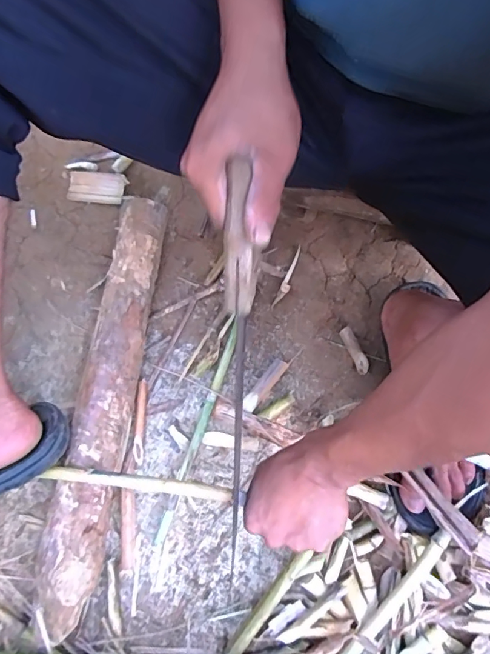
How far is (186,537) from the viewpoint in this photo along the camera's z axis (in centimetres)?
53.6

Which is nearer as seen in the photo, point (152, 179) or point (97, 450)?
point (97, 450)

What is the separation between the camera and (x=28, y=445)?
49.1 centimetres

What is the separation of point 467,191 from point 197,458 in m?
0.40

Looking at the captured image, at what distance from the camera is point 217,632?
1.648ft

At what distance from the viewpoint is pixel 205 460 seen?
0.56 m

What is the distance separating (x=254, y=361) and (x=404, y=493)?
229mm

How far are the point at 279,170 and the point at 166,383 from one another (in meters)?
0.35

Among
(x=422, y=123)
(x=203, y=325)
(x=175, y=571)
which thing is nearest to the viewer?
(x=422, y=123)

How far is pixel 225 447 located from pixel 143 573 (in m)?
0.16

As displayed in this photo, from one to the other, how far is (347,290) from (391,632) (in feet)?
1.26

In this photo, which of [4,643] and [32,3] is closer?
[32,3]

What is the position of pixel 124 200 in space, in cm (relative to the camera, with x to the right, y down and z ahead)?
(-17.5, -18.3, 68.7)

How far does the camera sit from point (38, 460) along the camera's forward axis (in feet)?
1.61

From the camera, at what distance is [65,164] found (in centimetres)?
72.3

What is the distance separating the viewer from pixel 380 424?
324mm

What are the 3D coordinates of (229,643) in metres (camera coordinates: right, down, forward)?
(-0.016, 0.331, 0.498)

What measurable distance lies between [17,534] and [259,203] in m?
0.48

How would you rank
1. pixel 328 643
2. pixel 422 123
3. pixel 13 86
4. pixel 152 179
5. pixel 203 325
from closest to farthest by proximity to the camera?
pixel 422 123, pixel 13 86, pixel 328 643, pixel 203 325, pixel 152 179

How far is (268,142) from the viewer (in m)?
0.30

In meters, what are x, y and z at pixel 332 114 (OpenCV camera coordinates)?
(0.067, -0.164, 0.362)

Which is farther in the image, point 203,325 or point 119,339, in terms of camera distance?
point 203,325

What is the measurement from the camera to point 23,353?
0.62m
